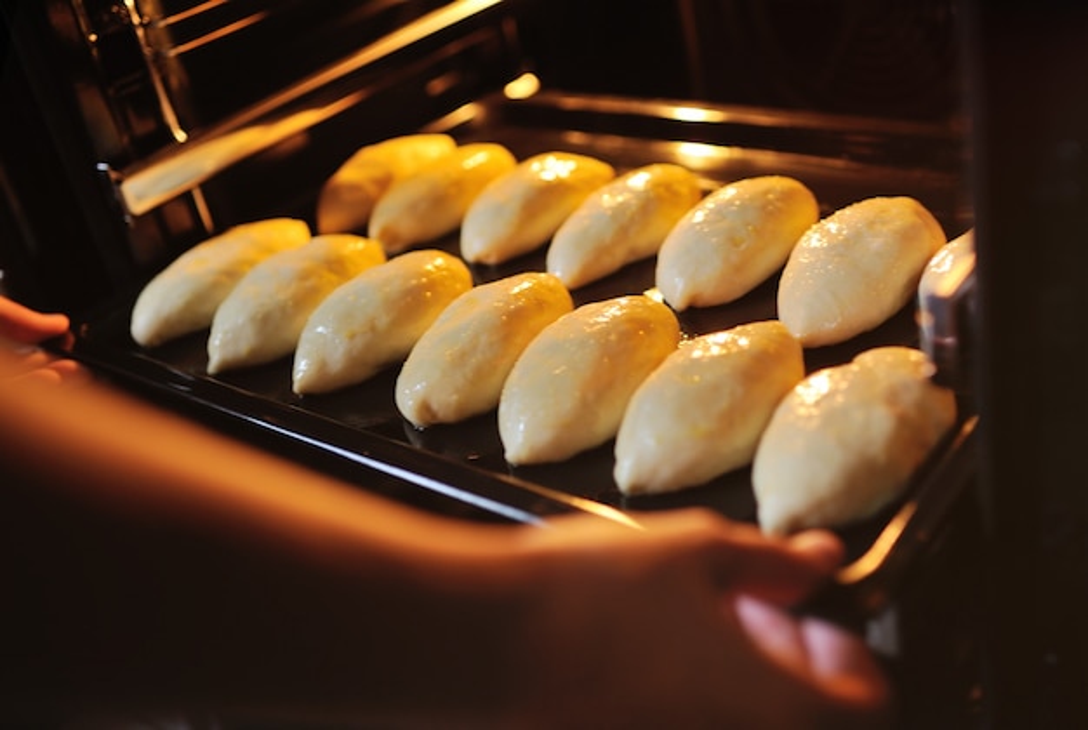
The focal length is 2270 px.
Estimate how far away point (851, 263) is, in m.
0.91
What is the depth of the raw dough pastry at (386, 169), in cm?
109.0
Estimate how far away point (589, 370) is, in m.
0.89
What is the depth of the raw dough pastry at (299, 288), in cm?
99.8
